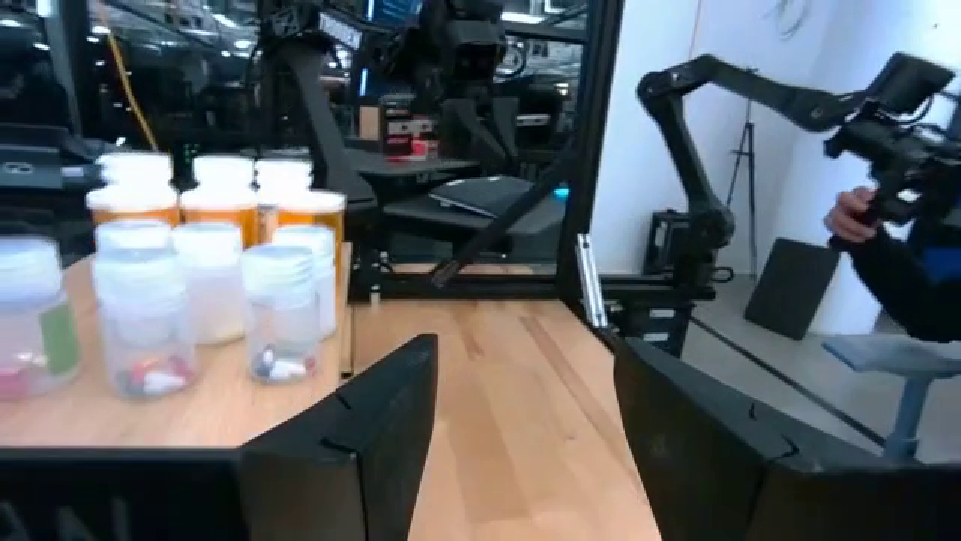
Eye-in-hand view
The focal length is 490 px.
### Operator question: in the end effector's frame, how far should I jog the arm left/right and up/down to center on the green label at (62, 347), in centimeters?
left 19.0 cm / down 4.3 cm

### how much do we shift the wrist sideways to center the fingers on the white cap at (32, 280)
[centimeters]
left 19.2 cm

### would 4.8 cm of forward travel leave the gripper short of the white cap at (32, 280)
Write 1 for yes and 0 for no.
1

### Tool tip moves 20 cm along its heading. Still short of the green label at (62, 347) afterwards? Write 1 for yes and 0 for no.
0

